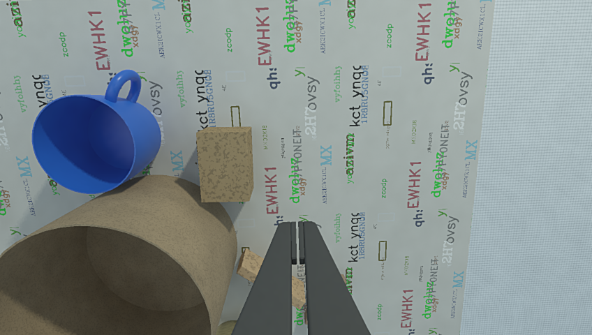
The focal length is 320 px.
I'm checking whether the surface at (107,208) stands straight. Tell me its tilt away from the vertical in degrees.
~0°
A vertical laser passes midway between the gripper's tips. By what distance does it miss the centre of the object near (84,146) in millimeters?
~186 millimetres
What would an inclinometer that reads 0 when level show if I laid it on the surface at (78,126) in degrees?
~83°
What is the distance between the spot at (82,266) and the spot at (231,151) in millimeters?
~234 millimetres
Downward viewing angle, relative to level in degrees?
~76°
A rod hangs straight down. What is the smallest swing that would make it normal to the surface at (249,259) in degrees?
~90°
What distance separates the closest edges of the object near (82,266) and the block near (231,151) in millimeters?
~6 millimetres
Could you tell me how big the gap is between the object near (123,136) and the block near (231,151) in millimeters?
~48 millimetres
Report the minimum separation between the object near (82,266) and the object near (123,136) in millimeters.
~4 millimetres
